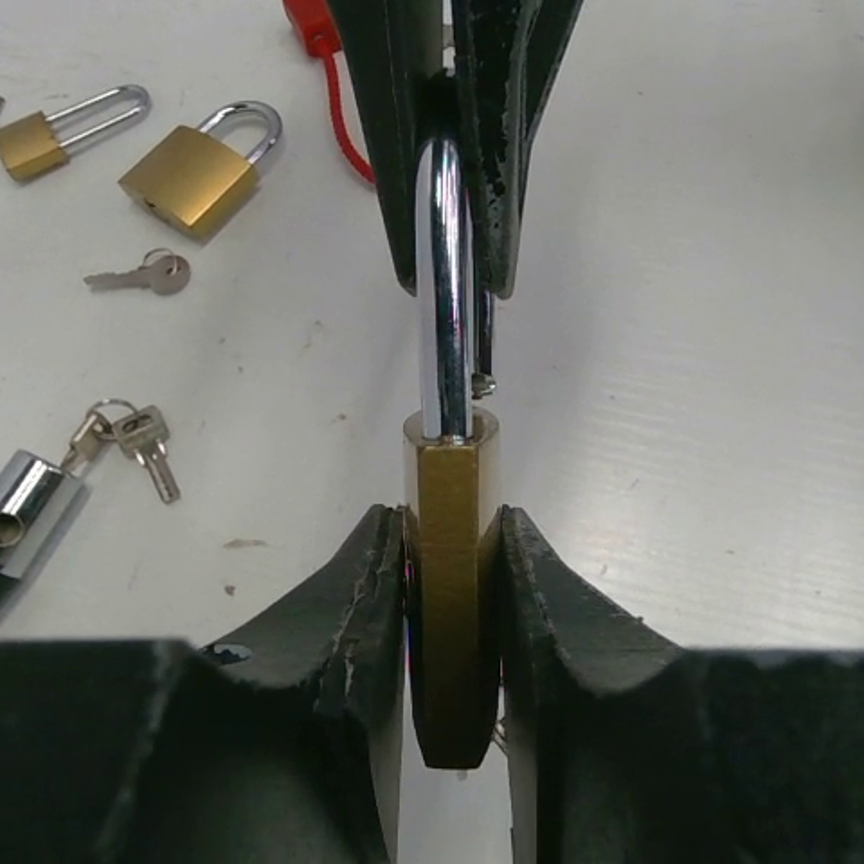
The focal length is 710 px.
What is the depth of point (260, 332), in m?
0.282
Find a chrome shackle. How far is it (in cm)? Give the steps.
Location: (447, 360)
Edges: (455, 144), (455, 440)
Apparent size = 440 − 144 = 296 px
True size ≈ 4.4 cm
Depth = focal length × true size ÷ apparent size = 710 × 4.4 ÷ 296 = 10.6 cm
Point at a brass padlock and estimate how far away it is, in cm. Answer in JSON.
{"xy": [452, 611], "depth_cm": 10.7}
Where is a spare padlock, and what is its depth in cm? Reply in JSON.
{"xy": [202, 175], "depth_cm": 29.7}
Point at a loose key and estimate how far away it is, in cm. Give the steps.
Location: (153, 274)
Edges: (101, 272), (189, 272)
Apparent size = 189 − 101 = 88 px
True size ≈ 3.8 cm
Depth = focal length × true size ÷ apparent size = 710 × 3.8 ÷ 88 = 30.7 cm
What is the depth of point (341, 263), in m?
0.291
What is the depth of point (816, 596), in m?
0.220
